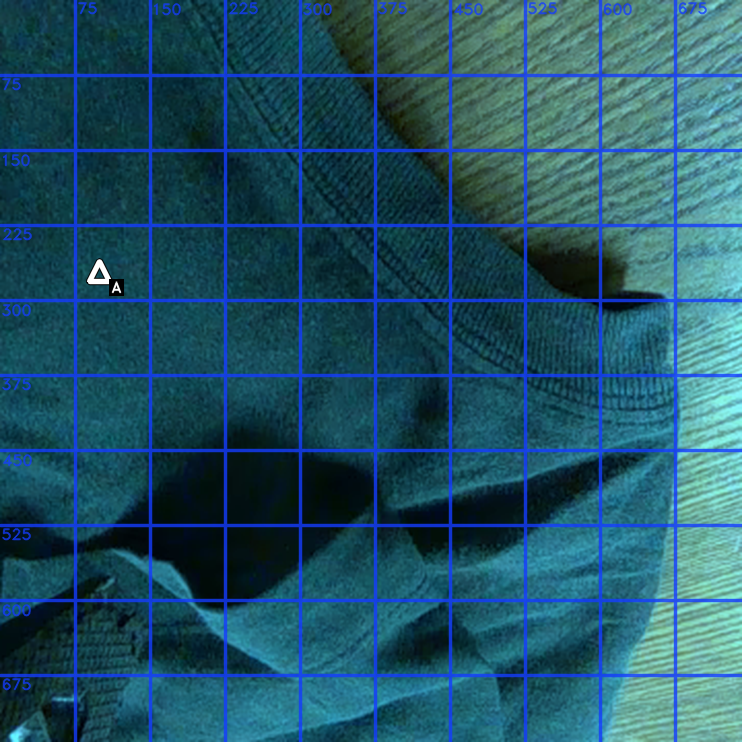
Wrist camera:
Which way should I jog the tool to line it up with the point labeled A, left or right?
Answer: Left
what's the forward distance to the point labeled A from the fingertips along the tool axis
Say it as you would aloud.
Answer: Seven centimetres
